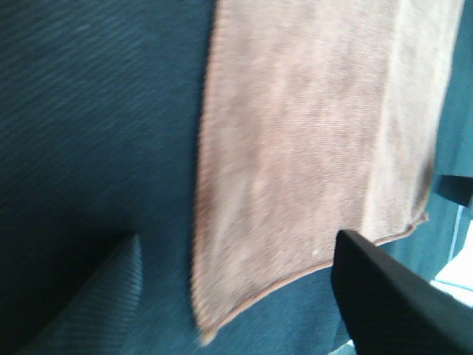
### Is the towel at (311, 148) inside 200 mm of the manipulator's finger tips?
yes

